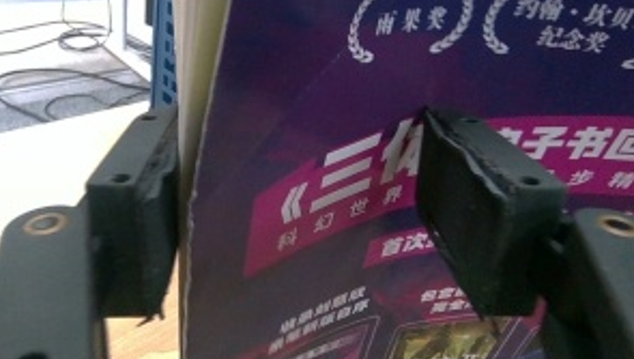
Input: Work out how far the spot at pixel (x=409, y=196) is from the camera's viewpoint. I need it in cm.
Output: Depth: 11.7 centimeters.
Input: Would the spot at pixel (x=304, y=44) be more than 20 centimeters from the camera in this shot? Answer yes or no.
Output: No.
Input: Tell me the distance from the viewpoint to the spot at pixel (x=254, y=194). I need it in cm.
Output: Its depth is about 9.2 centimeters.
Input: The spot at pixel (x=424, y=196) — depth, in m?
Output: Somewhere near 0.105 meters.
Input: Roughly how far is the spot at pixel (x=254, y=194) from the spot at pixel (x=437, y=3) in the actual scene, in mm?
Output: I'd say 60 millimeters.
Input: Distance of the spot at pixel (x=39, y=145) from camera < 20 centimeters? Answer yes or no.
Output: No.
